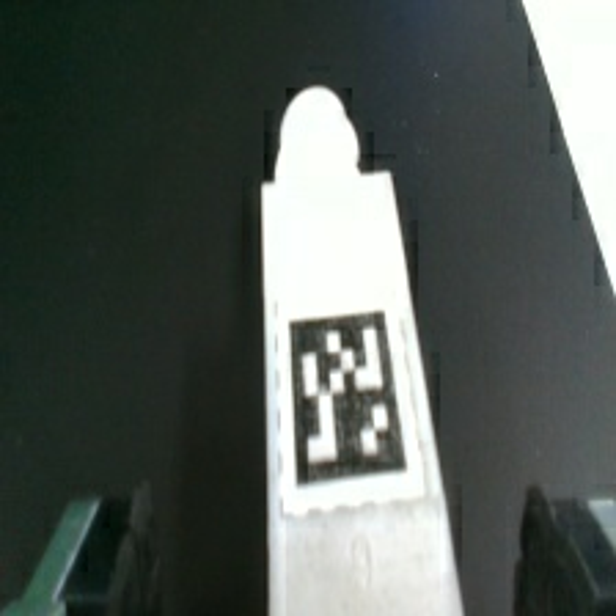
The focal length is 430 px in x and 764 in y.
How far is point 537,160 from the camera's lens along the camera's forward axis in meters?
0.147

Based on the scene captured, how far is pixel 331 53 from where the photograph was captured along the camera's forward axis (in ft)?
0.546

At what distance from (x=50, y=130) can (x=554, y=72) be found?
182 mm

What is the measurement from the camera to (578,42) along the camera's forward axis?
0.562 ft

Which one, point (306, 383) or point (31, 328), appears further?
point (31, 328)

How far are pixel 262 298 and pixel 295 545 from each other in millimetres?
60

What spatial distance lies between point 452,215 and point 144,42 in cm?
11.9

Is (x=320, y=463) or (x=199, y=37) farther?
(x=199, y=37)

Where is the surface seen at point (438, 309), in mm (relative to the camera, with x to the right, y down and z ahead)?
(36, 1, 125)

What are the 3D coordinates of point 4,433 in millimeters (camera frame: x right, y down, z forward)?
(-78, 18, 110)

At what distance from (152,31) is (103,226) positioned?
5.8cm

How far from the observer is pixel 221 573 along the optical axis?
0.324ft

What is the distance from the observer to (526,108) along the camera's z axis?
0.157m

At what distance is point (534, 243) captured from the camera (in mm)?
135

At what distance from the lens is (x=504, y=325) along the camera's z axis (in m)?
0.124

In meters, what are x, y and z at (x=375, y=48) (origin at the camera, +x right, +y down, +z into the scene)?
(0.024, -0.055, 0.168)

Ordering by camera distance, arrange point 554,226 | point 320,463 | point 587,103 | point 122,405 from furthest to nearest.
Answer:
point 587,103
point 554,226
point 122,405
point 320,463

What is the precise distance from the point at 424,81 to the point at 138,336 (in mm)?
111

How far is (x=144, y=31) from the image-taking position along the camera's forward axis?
16.9 centimetres

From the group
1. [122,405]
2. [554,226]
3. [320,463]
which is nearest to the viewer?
[320,463]

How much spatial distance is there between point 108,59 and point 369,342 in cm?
12.9

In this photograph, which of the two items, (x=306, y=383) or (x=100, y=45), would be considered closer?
(x=306, y=383)

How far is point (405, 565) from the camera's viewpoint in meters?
0.071
